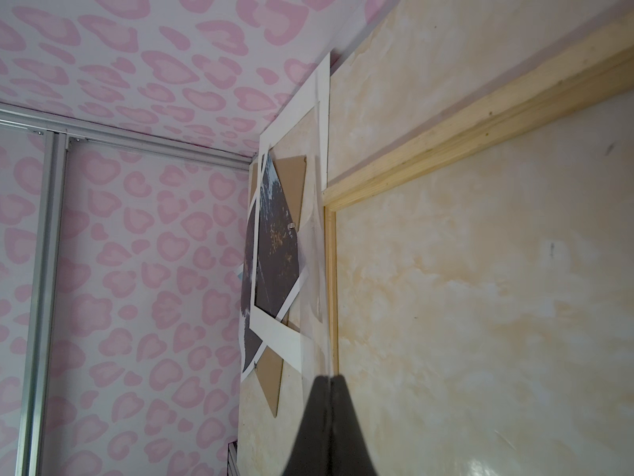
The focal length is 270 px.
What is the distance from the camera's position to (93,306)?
62.0 cm

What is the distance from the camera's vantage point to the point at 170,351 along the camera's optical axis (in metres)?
0.688

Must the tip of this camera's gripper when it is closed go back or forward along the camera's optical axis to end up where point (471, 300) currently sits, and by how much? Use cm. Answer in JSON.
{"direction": "forward", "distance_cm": 7.3}

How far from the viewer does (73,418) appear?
0.597m

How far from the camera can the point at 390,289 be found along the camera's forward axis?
9.11 inches

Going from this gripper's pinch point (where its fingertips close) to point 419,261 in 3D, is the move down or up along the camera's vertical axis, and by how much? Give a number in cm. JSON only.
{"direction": "up", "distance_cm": 3.4}

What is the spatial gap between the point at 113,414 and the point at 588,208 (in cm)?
87.8

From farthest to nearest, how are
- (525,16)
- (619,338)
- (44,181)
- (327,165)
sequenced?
(44,181), (327,165), (525,16), (619,338)

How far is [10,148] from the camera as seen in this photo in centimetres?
56.4

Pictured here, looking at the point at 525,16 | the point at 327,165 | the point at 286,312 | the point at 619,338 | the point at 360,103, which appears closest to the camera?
the point at 619,338

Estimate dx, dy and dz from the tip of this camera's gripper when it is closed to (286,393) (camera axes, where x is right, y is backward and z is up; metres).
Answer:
(-0.050, -0.325, -0.177)

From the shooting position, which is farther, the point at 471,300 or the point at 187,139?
the point at 187,139

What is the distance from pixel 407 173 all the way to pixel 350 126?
118 millimetres

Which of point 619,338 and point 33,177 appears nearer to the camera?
point 619,338

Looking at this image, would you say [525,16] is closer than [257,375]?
Yes

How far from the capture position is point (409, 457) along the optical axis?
0.203m

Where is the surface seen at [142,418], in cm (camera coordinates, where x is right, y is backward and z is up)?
(-41.9, -65.5, -40.7)

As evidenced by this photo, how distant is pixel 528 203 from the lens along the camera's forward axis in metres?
0.142

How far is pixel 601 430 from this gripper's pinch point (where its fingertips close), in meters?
0.128

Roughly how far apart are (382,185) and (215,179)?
2.034ft

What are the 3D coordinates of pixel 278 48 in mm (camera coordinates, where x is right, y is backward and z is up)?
(-50, -362, 239)

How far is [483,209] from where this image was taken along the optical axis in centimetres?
16.4

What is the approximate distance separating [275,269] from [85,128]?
1.702 ft

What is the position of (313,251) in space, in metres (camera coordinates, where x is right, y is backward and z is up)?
(-0.004, -0.360, -0.017)

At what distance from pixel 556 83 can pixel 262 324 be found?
0.506m

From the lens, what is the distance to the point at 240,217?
777mm

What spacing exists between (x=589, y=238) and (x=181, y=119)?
2.133ft
